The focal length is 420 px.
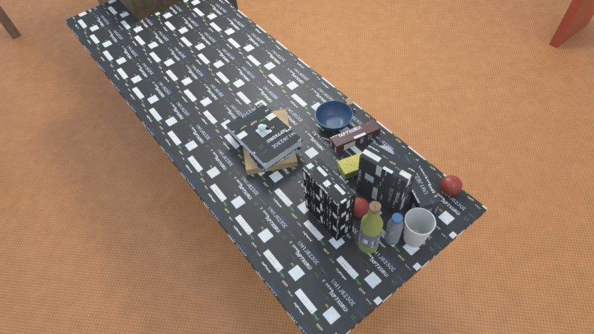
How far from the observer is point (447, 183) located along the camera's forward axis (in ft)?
4.24

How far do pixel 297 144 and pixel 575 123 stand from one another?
1718mm

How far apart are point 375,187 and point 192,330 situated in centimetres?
103.4

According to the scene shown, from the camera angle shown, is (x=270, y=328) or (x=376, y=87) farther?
(x=376, y=87)

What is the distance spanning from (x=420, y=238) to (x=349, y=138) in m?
0.44

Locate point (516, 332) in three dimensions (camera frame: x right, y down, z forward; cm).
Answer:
(87.3, 65.9, 165.4)

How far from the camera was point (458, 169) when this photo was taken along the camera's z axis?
211.4 centimetres

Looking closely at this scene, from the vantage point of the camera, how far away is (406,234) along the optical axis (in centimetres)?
119.8

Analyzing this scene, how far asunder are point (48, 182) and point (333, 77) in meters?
1.72

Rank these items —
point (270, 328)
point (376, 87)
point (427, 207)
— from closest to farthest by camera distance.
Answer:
point (427, 207), point (270, 328), point (376, 87)

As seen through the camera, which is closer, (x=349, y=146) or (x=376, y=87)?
(x=349, y=146)

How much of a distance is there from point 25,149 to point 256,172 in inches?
67.29

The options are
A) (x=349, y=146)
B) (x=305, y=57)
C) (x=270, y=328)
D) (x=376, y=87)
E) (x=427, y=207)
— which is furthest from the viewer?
(x=305, y=57)

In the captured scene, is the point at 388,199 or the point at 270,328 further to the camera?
the point at 270,328

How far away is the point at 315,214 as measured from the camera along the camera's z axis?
129.3 cm

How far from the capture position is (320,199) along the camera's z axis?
1.18 m

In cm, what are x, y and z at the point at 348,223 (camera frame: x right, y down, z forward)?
(15.1, 16.7, 122.4)

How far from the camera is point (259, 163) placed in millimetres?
1403

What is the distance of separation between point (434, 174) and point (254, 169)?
23.78 inches

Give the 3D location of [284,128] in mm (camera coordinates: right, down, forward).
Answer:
(-43, -132, 1442)

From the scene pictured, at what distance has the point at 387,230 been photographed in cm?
120.1

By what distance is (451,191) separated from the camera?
129.1 cm

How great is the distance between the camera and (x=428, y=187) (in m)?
1.27
